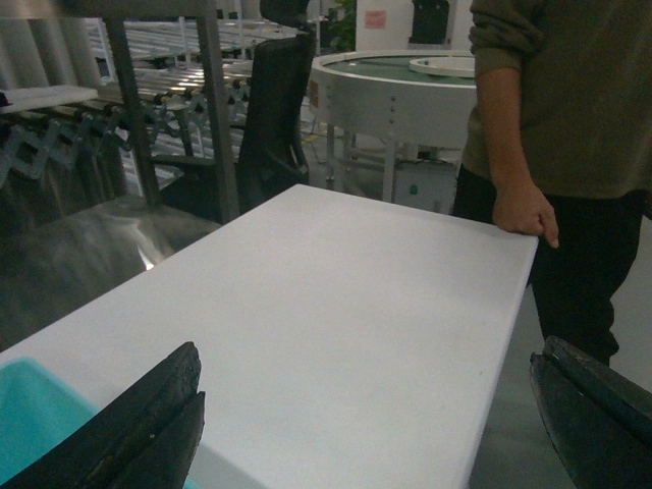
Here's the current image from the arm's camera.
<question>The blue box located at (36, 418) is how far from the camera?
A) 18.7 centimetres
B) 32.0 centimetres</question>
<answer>B</answer>
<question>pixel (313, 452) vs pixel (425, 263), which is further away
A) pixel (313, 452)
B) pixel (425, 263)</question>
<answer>B</answer>
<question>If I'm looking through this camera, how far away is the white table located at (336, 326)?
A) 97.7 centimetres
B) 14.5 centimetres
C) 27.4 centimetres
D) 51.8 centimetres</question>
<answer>D</answer>
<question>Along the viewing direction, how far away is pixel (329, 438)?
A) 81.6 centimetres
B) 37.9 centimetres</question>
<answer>B</answer>
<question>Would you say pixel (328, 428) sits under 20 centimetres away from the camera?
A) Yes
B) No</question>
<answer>B</answer>
